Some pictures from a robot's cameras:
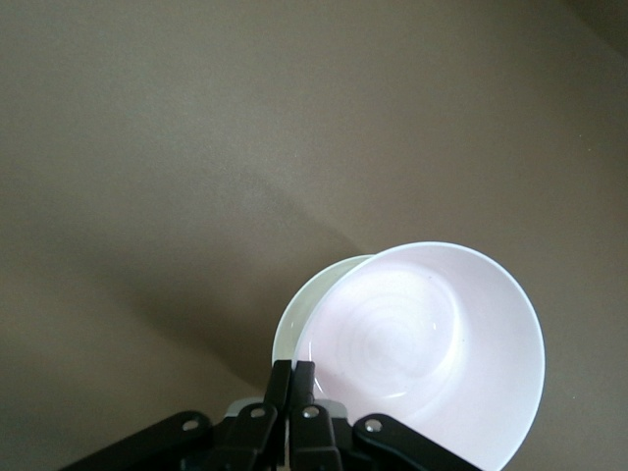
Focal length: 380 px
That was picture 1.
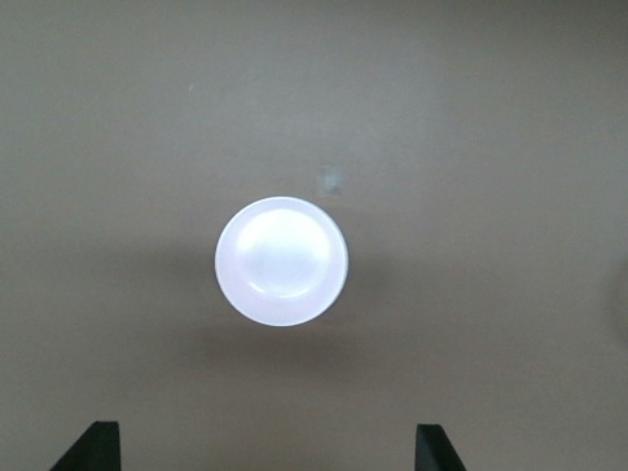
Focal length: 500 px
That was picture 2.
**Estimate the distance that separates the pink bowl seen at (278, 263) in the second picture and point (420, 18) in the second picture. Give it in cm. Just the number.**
27.1

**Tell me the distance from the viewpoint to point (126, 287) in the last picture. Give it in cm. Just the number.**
49.8

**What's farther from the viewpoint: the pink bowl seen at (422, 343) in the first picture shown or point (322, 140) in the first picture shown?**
point (322, 140) in the first picture shown

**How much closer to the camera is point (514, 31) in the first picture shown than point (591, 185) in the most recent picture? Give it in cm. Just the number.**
23.0

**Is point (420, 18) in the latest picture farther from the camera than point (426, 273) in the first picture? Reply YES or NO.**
YES

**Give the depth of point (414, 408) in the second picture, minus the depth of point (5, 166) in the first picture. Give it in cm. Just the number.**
30.4

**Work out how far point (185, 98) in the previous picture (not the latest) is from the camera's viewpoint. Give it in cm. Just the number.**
23.6

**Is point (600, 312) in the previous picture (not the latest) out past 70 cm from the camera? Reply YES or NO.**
NO

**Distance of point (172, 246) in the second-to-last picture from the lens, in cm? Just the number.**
23.9

